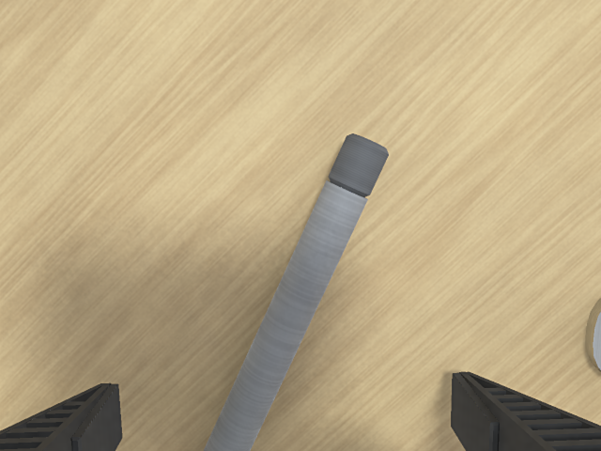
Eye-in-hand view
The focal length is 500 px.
Prompt: Could you estimate how far the pen at (299, 293) is from the camera?
Response: 112 mm

Prompt: What is the distance between the pen at (299, 293) and the surface at (194, 159), measured point to point?
Response: 40 mm

Prompt: Give the depth of the surface at (361, 341) relative to the camera.
Response: 125 mm

Prompt: What's the 3D distance the surface at (131, 116) to the surface at (32, 68)?
Response: 25 mm

Prompt: Where along the depth axis is the surface at (220, 224), counting from the camera?
Response: 120 mm

Prompt: Tell me how far into the scene the surface at (194, 159) sits, measured from the camera.
Response: 118 mm

